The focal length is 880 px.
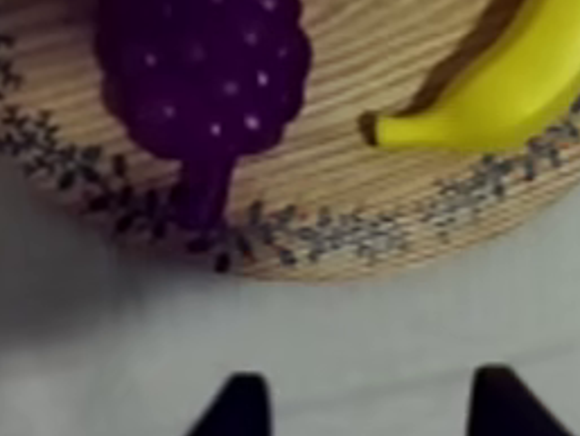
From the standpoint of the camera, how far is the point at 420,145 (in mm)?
317

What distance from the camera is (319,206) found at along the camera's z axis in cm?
32.8

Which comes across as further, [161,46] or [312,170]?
[312,170]

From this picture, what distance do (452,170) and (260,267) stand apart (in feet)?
0.267

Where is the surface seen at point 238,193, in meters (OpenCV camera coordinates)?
(-0.019, -0.009, 0.325)

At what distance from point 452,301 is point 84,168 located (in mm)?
153

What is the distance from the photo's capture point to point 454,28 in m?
0.325

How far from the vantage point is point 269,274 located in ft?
1.076

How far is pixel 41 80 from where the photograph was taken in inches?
12.31

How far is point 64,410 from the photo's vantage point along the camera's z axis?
1.101 ft

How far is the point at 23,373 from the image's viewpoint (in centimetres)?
33.2

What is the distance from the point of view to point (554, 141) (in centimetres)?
32.7

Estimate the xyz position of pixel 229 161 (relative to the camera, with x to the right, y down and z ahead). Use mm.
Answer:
(-21, -19, 302)

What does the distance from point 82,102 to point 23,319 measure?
8.7cm

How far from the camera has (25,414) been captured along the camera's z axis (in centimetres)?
33.4

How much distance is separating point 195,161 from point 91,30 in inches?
2.60

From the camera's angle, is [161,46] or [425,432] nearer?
[161,46]

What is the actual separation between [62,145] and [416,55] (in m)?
0.138

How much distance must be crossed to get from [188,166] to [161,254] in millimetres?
39

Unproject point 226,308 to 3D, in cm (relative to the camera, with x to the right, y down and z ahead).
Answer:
(-2.4, 3.5, 33.7)
